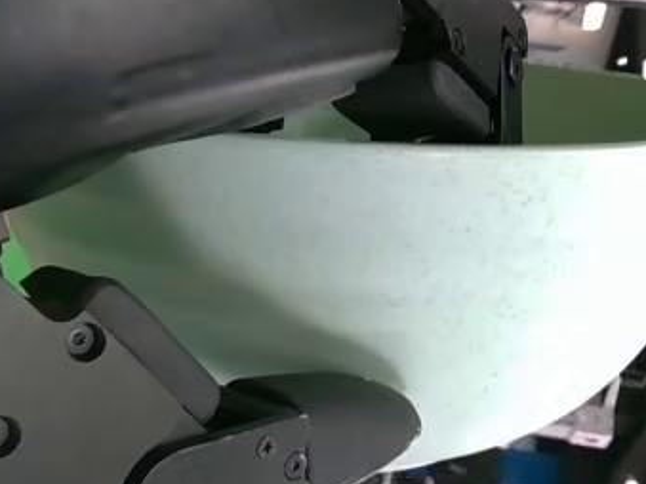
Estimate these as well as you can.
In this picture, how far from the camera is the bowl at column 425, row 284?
13.5 cm

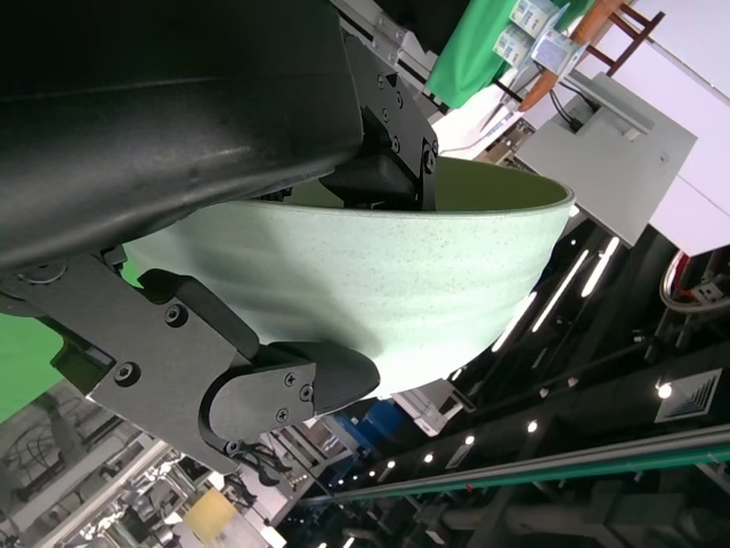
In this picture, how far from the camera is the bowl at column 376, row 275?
11.6 cm

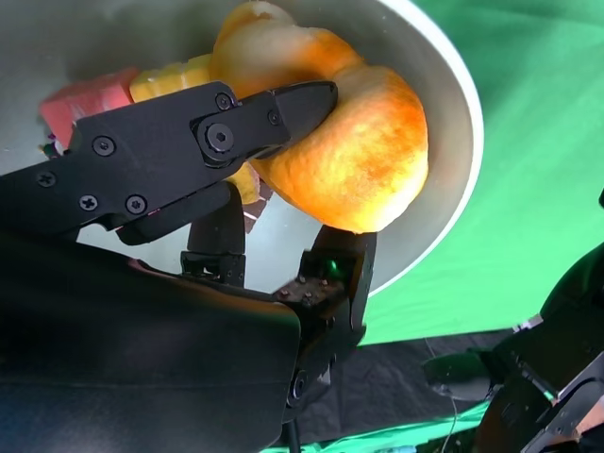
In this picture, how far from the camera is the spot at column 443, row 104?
12.4 cm

